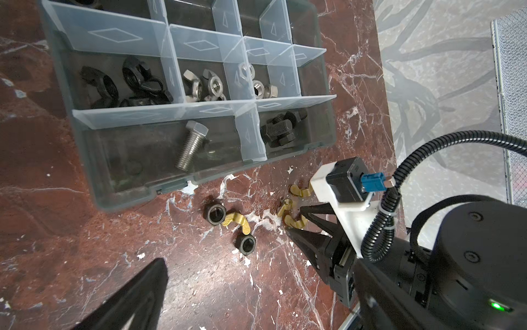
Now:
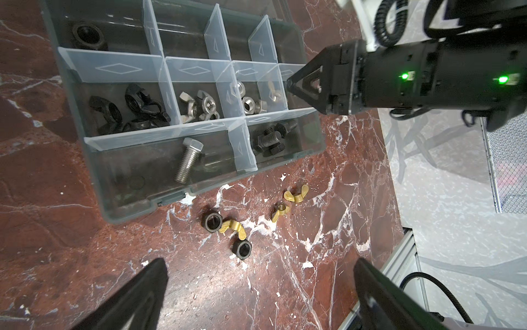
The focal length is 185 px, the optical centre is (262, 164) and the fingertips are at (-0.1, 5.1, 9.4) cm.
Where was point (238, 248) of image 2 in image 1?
[241, 243]
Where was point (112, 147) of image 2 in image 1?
[107, 127]
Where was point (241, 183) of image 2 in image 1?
[247, 174]
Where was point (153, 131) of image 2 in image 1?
[153, 108]
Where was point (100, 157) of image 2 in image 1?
[93, 137]
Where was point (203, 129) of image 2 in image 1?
[209, 112]
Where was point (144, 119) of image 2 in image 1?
[144, 97]
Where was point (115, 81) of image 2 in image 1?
[112, 52]
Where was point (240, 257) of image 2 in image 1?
[243, 253]
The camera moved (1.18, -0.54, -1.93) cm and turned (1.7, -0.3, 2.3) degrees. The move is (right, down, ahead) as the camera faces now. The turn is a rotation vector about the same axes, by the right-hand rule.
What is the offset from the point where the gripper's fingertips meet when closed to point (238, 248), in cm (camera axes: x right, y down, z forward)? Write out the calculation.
Same point in image 1: (241, 243)
Lens distortion: small
Without the rotation = (241, 243) rotated by (-1.7, 0.3, -2.3) degrees = (245, 250)
Disparity in x = 245 − 238 = 7 px, too small to triangulate
Depth by eye ≈ 25.1 cm
Right of the camera ≈ -3.3 cm
Down from the camera ≈ 10.7 cm
From the fingertips = (right, down, depth) − fingertips = (-3.3, 10.7, 25.1) − (-0.1, 5.1, 9.4) = (-3.2, 5.6, 15.7) cm
Would closing now pinch that exact spot? no
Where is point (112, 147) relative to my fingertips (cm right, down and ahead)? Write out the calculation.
Same point in image 1: (107, 127)
Lens distortion: small
Without the rotation = (107, 127) rotated by (-1.7, 0.3, -2.3) degrees = (108, 139)
Disparity in y = 139 − 147 = -8 px, too small to triangulate
Depth by eye ≈ 18.8 cm
Right of the camera = (x − centre x) × depth / focal length = (112 − 262) × 18.8 / 185 = -15.2 cm
Down from the camera = (y − centre y) × depth / focal length = (147 − 164) × 18.8 / 185 = -1.7 cm
From the fingertips = (right, down, depth) − fingertips = (-15.2, -1.7, 18.8) − (-0.1, 5.1, 9.4) = (-15.1, -6.8, 9.4) cm
Would closing now pinch that exact spot? no
